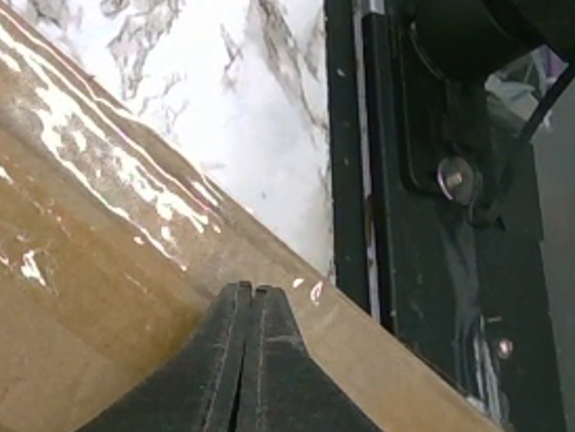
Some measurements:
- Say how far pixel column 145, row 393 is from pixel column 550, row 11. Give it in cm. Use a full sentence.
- In the real scene, pixel column 145, row 393 and pixel column 550, row 11 are separated by 35.5 cm, point to point.
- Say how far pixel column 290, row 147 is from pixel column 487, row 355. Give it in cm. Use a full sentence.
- In the real scene, pixel column 290, row 147 and pixel column 487, row 355 are separated by 15.8 cm, point to point.
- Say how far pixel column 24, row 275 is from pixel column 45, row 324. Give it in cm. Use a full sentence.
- In the real scene, pixel column 24, row 275 and pixel column 45, row 324 are separated by 0.8 cm, point to point.
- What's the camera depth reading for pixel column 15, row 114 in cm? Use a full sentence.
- The camera sees pixel column 15, row 114 at a depth of 13.4 cm.
